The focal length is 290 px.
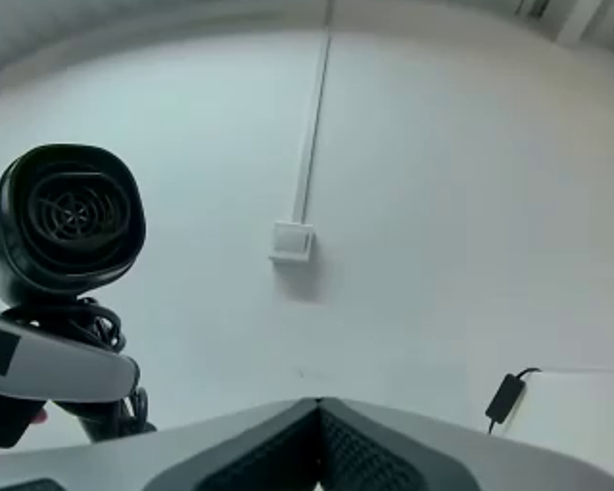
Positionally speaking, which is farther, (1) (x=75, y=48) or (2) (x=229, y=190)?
(1) (x=75, y=48)

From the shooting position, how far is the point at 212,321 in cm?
61.5

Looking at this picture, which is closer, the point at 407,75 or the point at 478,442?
the point at 478,442

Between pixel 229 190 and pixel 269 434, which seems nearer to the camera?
pixel 269 434

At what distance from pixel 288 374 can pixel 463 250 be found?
47.7 centimetres

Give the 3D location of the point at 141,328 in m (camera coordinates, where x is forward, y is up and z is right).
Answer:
(0.622, -0.197, -0.394)

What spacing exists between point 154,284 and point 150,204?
0.750 feet

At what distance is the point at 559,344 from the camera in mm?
522

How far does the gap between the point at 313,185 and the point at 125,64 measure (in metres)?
1.033

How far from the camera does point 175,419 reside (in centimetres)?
54.6

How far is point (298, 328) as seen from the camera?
0.595 meters

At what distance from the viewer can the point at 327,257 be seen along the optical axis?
2.102 feet

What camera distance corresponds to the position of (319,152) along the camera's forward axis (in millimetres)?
737

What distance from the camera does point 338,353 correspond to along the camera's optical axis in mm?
570

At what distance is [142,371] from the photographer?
1.925 ft

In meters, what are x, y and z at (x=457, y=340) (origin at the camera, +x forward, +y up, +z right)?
(0.555, -0.202, 0.319)

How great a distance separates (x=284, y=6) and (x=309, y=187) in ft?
3.031
